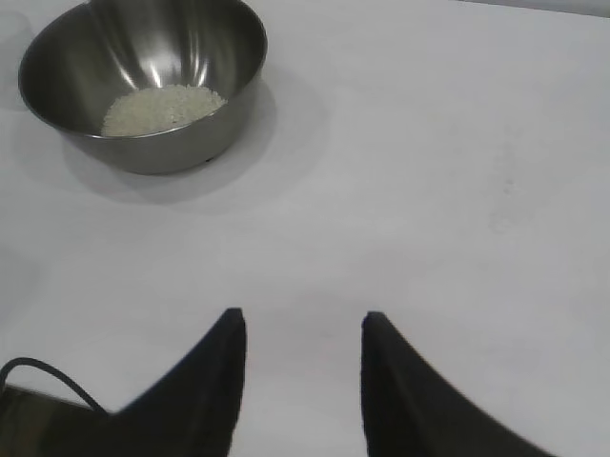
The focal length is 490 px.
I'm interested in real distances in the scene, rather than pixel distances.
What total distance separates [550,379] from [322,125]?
0.27 m

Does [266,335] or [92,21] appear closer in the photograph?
[266,335]

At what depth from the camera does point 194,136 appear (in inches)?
13.83

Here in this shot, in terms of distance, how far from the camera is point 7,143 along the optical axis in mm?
450

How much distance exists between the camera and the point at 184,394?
0.08 meters

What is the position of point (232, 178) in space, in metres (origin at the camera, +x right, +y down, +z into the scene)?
(-0.065, -0.034, 0.414)

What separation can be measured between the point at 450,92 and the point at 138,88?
11.40 inches

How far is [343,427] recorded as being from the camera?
0.29 metres

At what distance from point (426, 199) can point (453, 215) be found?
2.5 cm

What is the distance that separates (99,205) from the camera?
40.3cm

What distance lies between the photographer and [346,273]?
14.01 inches

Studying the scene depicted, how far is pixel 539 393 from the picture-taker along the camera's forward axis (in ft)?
0.99

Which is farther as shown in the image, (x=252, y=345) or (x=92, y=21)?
(x=92, y=21)

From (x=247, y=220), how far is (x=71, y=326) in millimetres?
144

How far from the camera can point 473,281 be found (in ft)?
1.14

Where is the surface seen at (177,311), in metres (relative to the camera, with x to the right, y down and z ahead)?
(-0.092, 0.066, 0.345)

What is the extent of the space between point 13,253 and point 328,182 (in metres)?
0.25

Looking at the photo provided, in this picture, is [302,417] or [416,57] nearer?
[302,417]

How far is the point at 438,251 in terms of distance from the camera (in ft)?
1.19

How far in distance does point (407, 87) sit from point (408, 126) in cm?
5.4

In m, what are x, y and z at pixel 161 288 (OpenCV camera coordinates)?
(-0.106, 0.052, 0.356)
